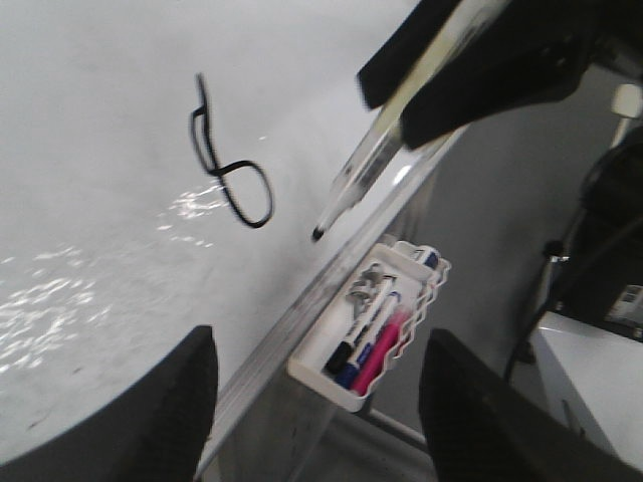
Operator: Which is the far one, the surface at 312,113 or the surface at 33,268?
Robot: The surface at 312,113.
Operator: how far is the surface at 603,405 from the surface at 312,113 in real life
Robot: Approximately 0.359 metres.
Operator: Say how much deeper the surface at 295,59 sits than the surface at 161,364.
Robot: Approximately 0.293 metres.
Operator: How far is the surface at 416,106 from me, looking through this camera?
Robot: Approximately 0.181 metres.
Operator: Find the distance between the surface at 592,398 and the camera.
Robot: Approximately 0.445 metres.
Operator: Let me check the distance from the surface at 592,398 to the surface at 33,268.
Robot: Approximately 0.452 metres.
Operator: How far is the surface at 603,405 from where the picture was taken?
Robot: Approximately 0.442 metres.
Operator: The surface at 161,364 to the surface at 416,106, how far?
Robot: Approximately 0.129 metres.
